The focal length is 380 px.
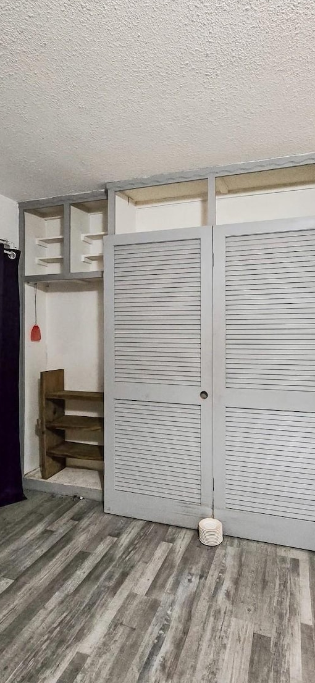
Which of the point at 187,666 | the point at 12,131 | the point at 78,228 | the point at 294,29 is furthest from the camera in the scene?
the point at 78,228

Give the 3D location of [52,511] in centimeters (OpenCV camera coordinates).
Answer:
(-77, 124, 287)

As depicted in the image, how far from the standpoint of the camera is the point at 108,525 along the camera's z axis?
2.64 meters

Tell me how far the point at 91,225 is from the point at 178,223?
2.79 ft

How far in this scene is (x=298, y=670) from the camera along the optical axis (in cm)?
152

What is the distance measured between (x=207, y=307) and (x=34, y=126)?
142 centimetres

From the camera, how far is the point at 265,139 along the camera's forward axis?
2.08m

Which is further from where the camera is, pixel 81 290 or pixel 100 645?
pixel 81 290

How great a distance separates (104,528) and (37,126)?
248 cm

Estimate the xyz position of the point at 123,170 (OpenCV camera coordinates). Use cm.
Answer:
(-22, -116, 254)

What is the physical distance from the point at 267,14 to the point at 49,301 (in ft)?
8.97

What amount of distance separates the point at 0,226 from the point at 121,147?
1324 mm

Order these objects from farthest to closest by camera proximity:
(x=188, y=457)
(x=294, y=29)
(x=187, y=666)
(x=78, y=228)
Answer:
(x=78, y=228) > (x=188, y=457) > (x=187, y=666) > (x=294, y=29)

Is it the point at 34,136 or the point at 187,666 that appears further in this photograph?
the point at 34,136

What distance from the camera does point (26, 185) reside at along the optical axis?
282 cm

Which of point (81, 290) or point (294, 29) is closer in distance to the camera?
point (294, 29)

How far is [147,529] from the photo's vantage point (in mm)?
2585

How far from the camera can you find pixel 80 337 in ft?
11.1

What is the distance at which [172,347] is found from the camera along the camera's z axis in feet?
8.51

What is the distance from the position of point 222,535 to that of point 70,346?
76.7 inches

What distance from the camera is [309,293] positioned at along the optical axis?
7.38ft

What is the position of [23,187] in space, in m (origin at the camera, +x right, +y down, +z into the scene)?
(-1.00, -1.16, 2.86)

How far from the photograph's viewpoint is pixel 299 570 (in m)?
2.13
